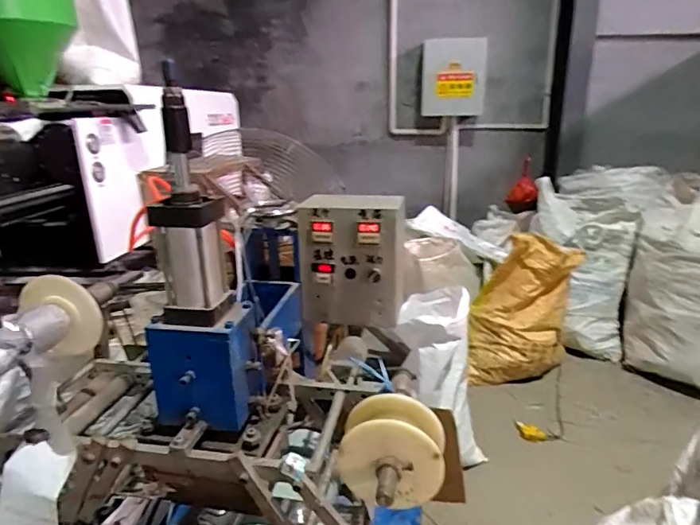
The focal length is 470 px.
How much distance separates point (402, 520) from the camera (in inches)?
44.70

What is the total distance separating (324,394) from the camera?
2.589ft

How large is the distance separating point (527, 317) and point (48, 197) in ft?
7.734

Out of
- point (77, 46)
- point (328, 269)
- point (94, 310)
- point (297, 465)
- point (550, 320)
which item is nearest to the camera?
point (297, 465)

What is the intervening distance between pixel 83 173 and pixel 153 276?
543 mm

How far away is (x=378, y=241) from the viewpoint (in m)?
0.890

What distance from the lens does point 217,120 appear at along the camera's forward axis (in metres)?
2.742

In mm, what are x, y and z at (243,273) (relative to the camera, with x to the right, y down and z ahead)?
(-216, 22, 959)

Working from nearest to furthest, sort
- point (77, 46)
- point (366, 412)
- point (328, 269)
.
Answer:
1. point (366, 412)
2. point (328, 269)
3. point (77, 46)

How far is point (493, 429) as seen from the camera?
2.450 m

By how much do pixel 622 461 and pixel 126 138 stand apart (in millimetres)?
2571

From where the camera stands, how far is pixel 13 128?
1729mm

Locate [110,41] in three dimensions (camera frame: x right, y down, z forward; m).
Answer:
(-1.088, -1.002, 2.140)

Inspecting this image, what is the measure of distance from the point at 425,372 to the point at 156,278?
127.2 centimetres

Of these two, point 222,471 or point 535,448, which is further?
point 535,448

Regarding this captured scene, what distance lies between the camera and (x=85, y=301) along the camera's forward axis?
2.398 feet

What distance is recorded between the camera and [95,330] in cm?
73.9

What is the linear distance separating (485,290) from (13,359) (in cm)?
243.3

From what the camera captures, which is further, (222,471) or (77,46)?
(77,46)

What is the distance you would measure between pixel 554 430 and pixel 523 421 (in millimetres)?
152

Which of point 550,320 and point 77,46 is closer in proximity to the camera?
point 77,46

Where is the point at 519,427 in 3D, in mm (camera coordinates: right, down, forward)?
(860, 836, 2389)

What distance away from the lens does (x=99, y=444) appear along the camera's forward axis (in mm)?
652
